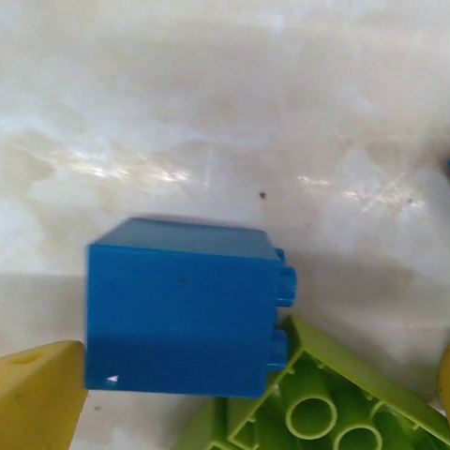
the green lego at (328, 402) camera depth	9.5 cm
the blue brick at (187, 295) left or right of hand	left
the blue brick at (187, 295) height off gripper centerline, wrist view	2.5 cm up
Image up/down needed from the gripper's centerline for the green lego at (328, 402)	down
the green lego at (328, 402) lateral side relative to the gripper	right
